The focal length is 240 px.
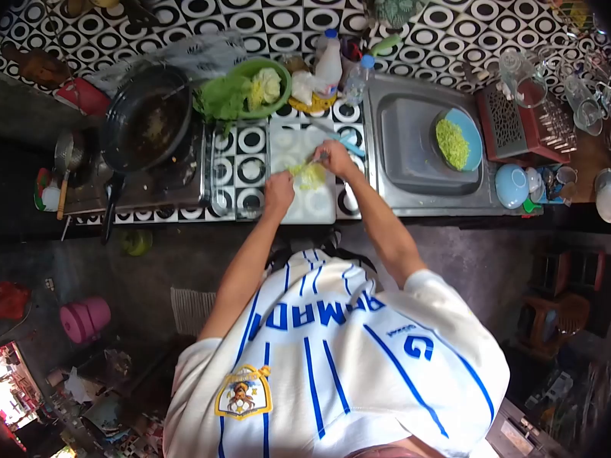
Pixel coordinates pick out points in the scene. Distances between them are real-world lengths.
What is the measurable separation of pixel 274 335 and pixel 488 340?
0.899ft

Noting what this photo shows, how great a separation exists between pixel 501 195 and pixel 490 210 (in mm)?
100

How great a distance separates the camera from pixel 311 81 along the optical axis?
0.568 m

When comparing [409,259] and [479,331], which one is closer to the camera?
[479,331]

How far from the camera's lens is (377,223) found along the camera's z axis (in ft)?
1.517

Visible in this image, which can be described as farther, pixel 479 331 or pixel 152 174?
pixel 152 174

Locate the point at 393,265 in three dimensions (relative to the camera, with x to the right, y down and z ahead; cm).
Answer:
(16.0, 6.7, 40.3)

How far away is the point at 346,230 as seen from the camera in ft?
4.799

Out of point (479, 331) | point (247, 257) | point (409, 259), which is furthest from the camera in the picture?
point (247, 257)

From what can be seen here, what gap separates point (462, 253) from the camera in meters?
1.628

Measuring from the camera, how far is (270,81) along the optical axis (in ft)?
1.930

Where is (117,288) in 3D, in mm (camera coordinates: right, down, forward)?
(-1535, 507, 1425)

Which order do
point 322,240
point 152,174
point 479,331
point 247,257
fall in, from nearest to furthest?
point 479,331, point 247,257, point 152,174, point 322,240

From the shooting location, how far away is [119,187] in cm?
44.7

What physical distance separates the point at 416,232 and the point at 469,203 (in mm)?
865

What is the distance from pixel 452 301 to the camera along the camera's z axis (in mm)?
276

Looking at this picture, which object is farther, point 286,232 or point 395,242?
point 286,232

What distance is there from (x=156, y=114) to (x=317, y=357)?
2.292ft

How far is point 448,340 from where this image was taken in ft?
0.686

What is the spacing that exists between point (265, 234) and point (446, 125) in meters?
0.659

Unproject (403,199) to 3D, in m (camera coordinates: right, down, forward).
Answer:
(0.314, -0.092, 0.703)

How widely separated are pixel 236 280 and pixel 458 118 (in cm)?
83.0

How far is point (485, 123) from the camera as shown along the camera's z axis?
663 mm
